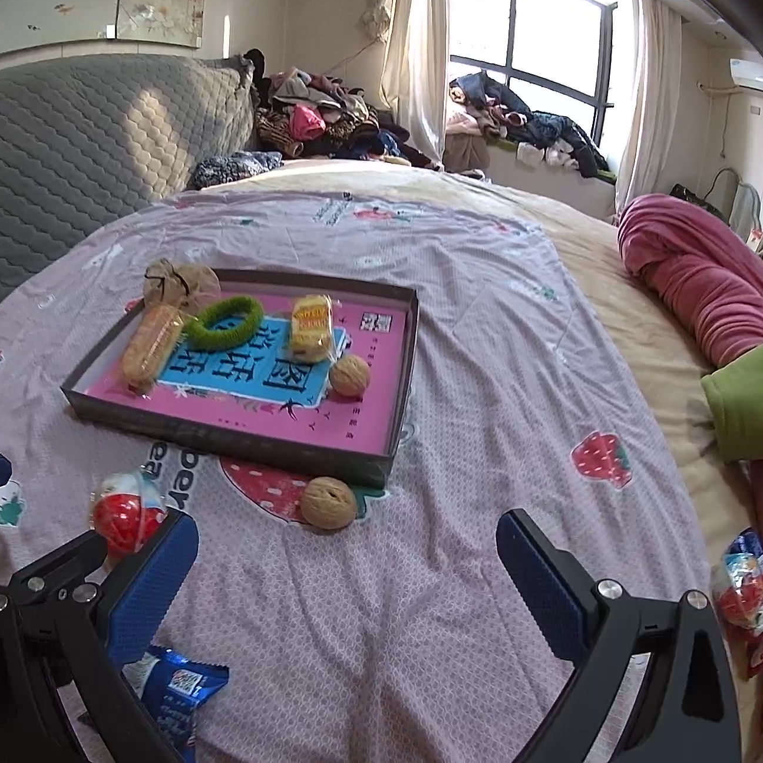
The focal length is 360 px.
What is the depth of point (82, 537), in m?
0.12
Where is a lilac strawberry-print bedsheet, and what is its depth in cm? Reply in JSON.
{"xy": [380, 639], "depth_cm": 16.2}
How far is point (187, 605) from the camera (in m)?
0.17
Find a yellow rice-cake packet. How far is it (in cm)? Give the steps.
Position in the image: (311, 317)
Edge pixels: (290, 330), (332, 328)
Size in the image = sqrt((332 - 290)**2 + (330 - 328)**2) = 42 px
Real size ~ 3.8 cm
Depth = focal length * real size / size in the image = 360 * 3.8 / 42 = 32.6 cm
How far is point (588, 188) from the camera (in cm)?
187.3
